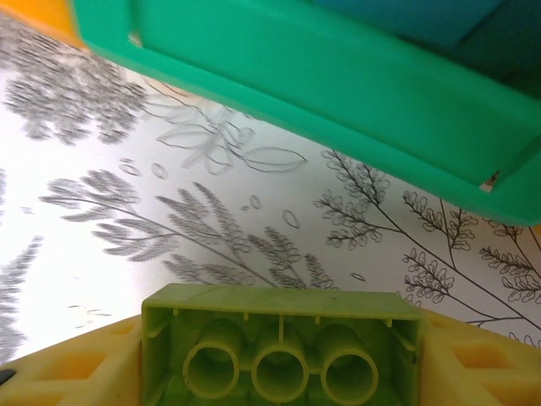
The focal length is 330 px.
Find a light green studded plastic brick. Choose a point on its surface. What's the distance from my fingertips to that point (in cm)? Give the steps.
Where the fingertips would meet: pixel (277, 328), depth ≈ 9.3 cm
Light green studded plastic brick: pixel (235, 346), depth ≈ 7.5 cm
Ahead = object depth − fingertip depth = 7.5 − 9.3 = -1.8 cm
Right of the fingertips ≈ -1.0 cm
Down from the fingertips ≈ -0.3 cm
Total distance = √(ahead² + right² + down²) = √((-1.8)² + (-1.0)² + (-0.3)²) = 2.1 cm
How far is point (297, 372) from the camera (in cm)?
7.8
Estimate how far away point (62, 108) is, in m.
0.115
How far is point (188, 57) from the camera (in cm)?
7.5
